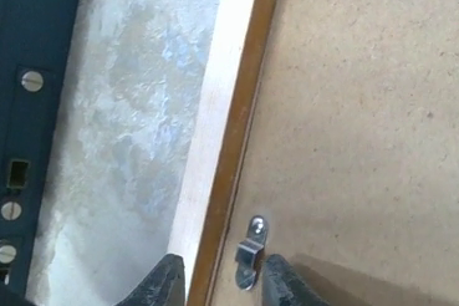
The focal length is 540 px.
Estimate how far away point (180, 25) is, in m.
0.206
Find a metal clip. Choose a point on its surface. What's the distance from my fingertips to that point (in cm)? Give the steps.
Where the fingertips would meet: pixel (223, 265), depth ≈ 15.0 cm
Metal clip: pixel (250, 248), depth ≈ 15.9 cm
Ahead = object depth − fingertip depth = 15.9 − 15.0 = 0.9 cm
Right of the fingertips ≈ 0.8 cm
Down from the fingertips ≈ -0.4 cm
Total distance = √(ahead² + right² + down²) = √(0.9² + 0.8² + (-0.4)²) = 1.3 cm
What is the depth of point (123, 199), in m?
0.235
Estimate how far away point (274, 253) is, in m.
0.155
